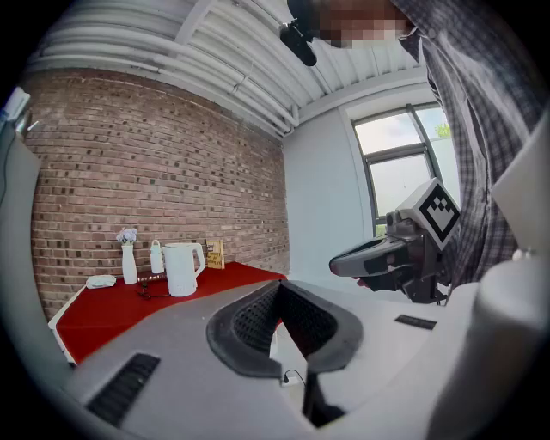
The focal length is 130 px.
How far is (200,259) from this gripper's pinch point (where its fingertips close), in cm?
69.2

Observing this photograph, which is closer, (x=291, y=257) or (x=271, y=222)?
(x=271, y=222)

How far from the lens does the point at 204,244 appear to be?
3.359 feet

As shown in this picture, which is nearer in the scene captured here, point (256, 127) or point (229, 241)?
point (229, 241)

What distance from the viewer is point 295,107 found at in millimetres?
1605

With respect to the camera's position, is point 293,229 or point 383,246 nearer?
point 383,246

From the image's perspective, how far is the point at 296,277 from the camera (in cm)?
182.6

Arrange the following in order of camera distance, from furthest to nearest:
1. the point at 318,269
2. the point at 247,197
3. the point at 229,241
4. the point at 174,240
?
the point at 318,269 → the point at 247,197 → the point at 229,241 → the point at 174,240

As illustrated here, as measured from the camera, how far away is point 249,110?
1299 mm

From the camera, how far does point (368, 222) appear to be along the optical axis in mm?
1232

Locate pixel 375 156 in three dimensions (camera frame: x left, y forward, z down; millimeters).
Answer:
(-1239, 1306, -775)

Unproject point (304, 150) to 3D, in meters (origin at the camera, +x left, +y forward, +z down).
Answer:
(-0.417, 1.763, -1.000)

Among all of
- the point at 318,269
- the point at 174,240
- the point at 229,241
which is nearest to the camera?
the point at 174,240

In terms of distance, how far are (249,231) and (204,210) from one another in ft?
1.768

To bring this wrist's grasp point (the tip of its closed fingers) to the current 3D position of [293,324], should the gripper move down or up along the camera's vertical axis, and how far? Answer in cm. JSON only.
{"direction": "down", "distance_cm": 2.7}

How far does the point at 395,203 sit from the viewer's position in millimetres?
1225

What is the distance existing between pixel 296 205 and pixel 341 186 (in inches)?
26.29

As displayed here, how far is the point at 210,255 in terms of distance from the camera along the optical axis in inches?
39.72

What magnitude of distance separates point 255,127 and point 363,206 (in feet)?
5.673

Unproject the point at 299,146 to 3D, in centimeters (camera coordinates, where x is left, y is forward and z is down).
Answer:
(-35.4, 182.0, -110.3)

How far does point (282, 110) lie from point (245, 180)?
1.000 meters

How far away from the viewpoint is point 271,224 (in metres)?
1.691

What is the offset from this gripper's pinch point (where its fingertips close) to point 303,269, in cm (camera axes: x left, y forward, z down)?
(-38.1, 163.7, 67.1)

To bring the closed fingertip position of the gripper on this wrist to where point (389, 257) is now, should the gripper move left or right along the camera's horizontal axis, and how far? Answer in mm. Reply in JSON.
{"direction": "right", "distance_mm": 136}

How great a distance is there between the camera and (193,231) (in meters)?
0.969

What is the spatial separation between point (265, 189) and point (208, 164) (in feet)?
2.482

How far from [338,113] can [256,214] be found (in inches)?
70.43
